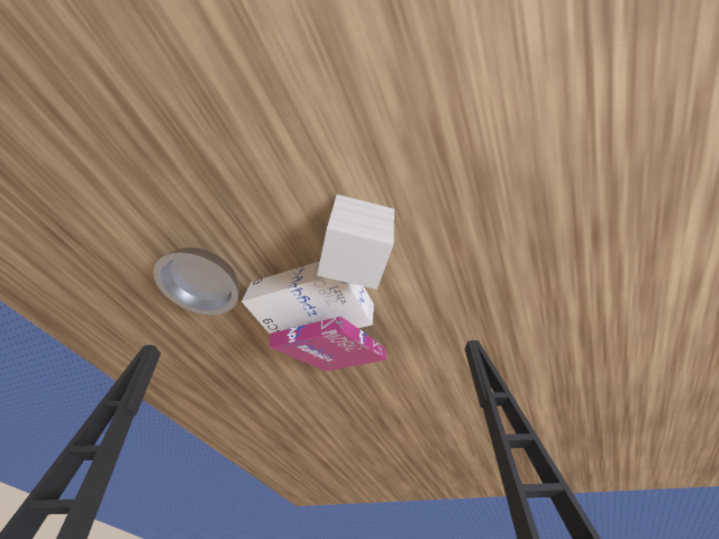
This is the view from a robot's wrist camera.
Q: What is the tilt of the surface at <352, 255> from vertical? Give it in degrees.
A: ~90 degrees
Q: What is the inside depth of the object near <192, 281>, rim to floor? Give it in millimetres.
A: ~8 millimetres
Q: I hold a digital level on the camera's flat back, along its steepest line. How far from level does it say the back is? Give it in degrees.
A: ~40 degrees
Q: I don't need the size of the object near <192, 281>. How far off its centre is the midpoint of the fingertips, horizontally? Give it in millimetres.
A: ~128 millimetres
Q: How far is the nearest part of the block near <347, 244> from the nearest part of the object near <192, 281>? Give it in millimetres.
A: ~71 millimetres
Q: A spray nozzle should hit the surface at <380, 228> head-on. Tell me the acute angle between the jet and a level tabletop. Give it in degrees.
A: ~0 degrees
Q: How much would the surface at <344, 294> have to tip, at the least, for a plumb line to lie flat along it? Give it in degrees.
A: ~90 degrees
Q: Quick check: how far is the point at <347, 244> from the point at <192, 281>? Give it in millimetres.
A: ~138 millimetres
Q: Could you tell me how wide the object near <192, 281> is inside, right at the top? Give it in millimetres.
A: ~49 millimetres
